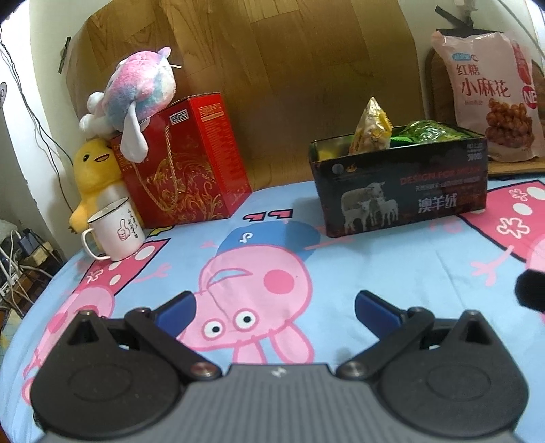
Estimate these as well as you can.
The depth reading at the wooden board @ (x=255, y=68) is 14.3 inches.
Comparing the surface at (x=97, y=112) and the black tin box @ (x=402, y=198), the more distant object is the surface at (x=97, y=112).
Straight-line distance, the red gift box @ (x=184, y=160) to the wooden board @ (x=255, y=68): 7.9 inches.
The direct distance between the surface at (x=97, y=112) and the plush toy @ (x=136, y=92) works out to 4.6 inches.
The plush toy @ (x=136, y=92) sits 11.4 inches from the camera.
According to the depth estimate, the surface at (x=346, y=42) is 12.3 inches from the camera.
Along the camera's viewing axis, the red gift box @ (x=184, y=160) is 13.7 inches out.
